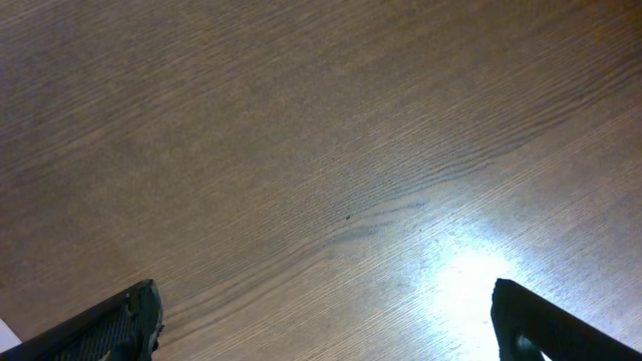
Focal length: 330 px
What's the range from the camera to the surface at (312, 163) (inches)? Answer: Roughly 10.8 inches.
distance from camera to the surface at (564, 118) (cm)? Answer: Estimated at 30.5 centimeters.
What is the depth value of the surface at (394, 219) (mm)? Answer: Around 287 millimeters.
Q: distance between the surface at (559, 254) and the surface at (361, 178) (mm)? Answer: Straight line: 214 millimeters.
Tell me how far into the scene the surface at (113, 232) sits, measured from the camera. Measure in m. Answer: Looks like 0.255 meters.
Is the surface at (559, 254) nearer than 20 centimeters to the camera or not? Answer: no
